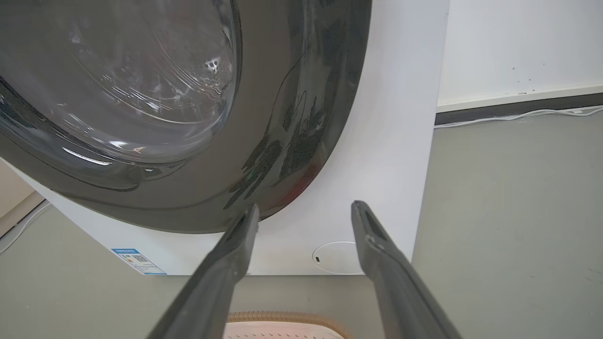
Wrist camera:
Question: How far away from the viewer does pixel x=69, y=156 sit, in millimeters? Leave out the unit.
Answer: 272

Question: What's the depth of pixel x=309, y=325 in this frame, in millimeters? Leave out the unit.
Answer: 278

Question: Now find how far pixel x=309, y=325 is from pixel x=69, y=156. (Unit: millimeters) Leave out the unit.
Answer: 362

